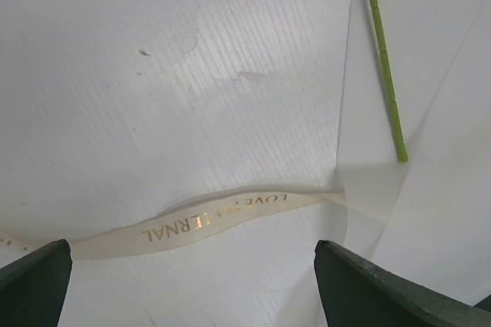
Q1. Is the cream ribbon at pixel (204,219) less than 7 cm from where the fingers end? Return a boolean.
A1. False

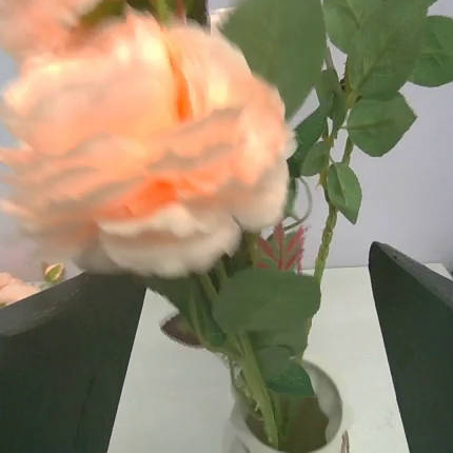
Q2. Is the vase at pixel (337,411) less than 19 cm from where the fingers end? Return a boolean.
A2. True

